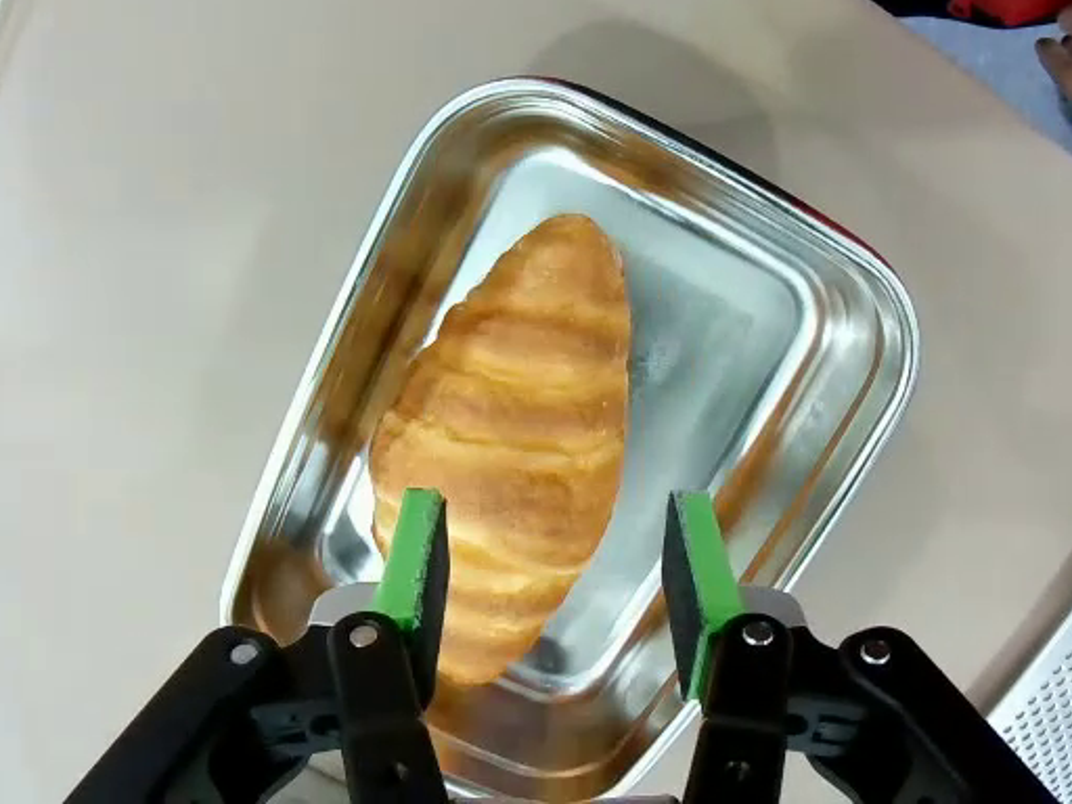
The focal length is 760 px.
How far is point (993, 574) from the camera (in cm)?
22.8
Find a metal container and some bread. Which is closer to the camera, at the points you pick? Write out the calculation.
Metal container: at (773, 327), depth ≈ 21.2 cm
Bread: at (507, 415), depth ≈ 18.6 cm
Comparison: 18.6 < 21.2
Closer to the camera: bread
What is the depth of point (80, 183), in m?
0.223
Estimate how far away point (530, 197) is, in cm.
21.2
